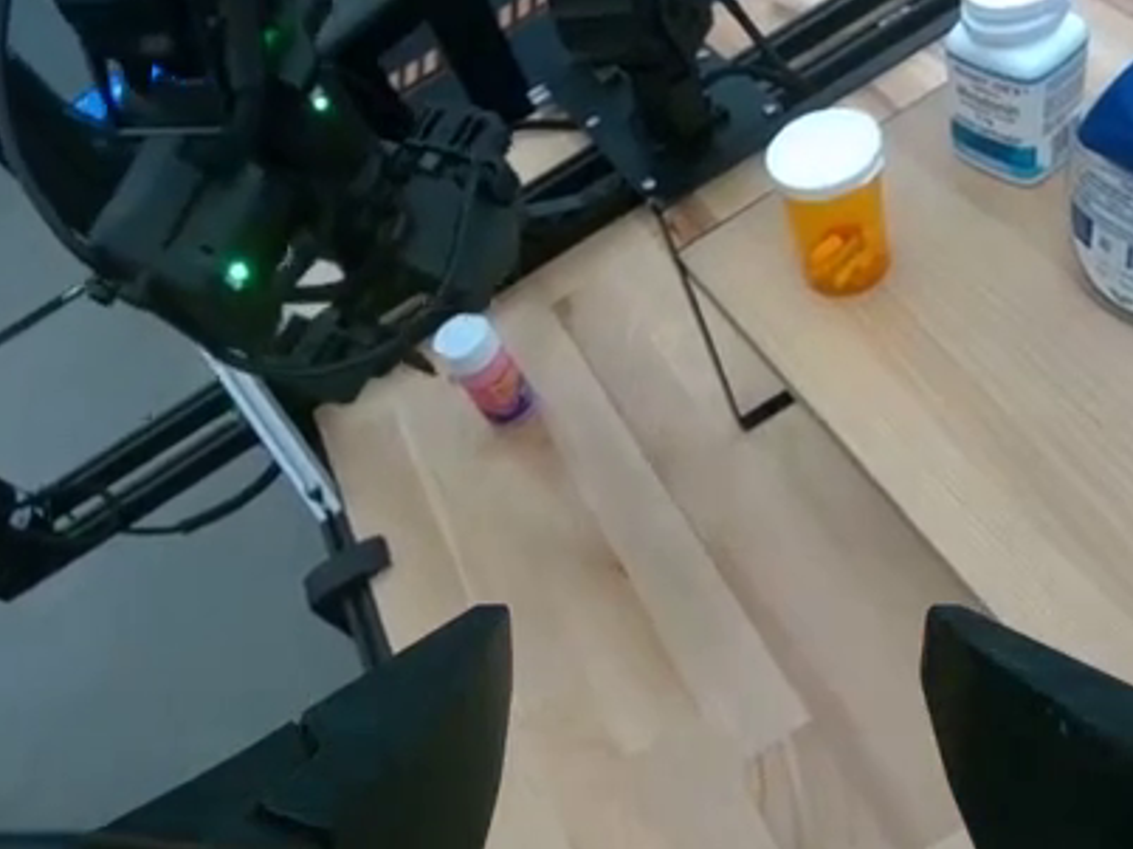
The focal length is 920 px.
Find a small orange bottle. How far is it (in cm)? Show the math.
Pixel: (827, 150)
Edges: (816, 114), (852, 291)
Size in pixels = √((852 − 816)² + (291 − 114)²) = 181 px
Actual size ≈ 7.4 cm
Depth = focal length × actual size ÷ size in pixels = 920 × 7.4 ÷ 181 = 37.6 cm
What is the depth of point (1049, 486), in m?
0.33
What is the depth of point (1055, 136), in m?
0.38
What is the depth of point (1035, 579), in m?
0.31
